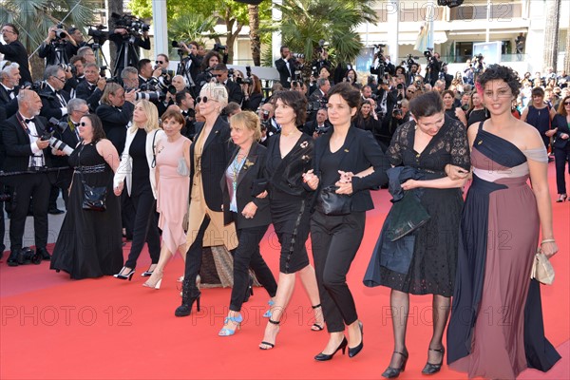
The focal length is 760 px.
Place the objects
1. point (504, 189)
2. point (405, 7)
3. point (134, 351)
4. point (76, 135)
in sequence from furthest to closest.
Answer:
point (405, 7) > point (76, 135) > point (134, 351) > point (504, 189)

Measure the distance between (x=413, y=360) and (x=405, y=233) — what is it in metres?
0.98

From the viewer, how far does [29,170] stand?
822 cm

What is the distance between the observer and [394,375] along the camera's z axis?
15.3ft

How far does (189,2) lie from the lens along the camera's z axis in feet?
109

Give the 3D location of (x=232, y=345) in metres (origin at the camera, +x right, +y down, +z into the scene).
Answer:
(-0.38, 1.11, 5.43)

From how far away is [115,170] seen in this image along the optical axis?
7.51 meters

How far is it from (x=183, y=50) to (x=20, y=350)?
24.2 ft

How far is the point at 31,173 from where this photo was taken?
8.26 metres

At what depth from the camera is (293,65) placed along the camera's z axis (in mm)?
14742

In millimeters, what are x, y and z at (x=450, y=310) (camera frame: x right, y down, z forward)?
(1060, 769, 4879)

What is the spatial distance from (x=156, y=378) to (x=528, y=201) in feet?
8.33

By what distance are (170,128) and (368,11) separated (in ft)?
48.5

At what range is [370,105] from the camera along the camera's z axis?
12961 mm

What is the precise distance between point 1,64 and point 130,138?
4.21 m

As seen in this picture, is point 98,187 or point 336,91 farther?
point 98,187

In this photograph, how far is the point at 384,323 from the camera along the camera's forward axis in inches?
232

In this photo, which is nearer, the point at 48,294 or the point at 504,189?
the point at 504,189

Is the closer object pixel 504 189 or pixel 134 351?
pixel 504 189

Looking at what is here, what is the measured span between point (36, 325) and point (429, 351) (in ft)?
10.2

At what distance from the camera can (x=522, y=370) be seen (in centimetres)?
458

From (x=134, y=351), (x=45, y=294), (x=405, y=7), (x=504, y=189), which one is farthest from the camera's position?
(x=405, y=7)

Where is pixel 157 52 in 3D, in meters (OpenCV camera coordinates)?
(-2.30, -2.47, 13.72)
